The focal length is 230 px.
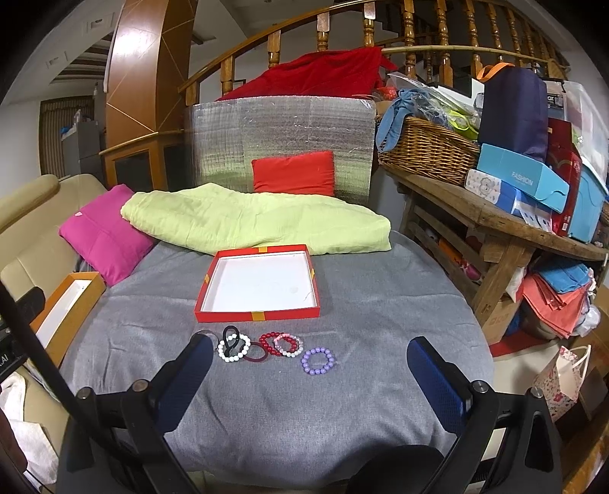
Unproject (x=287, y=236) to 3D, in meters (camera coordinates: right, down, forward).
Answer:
(-0.064, -0.097, 0.710)

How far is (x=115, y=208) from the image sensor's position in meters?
0.618

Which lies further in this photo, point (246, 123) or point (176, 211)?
point (246, 123)

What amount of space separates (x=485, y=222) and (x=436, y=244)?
2.100 ft

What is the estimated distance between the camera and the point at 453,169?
686 millimetres

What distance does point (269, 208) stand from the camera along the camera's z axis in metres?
0.799

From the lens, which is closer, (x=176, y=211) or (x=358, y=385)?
(x=358, y=385)

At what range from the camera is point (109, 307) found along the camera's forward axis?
0.463 metres

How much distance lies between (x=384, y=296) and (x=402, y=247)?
275 mm

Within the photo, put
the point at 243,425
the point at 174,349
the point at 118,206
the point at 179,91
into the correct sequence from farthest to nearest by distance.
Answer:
the point at 179,91 → the point at 118,206 → the point at 174,349 → the point at 243,425

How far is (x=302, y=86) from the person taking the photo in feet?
2.999

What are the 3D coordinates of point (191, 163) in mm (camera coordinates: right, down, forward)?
(-649, -578, 1091)

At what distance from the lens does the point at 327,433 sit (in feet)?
0.921

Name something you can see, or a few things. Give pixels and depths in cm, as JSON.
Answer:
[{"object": "cluttered wooden bench", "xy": [490, 216], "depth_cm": 42.4}, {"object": "wicker basket", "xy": [426, 146], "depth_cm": 68.1}, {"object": "empty red tray", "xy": [255, 315], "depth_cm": 45.9}]

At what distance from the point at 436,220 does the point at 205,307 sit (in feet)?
3.381

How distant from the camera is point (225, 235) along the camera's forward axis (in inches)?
26.69

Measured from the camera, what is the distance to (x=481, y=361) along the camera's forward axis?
0.374 meters

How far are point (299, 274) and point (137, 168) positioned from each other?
1069 mm
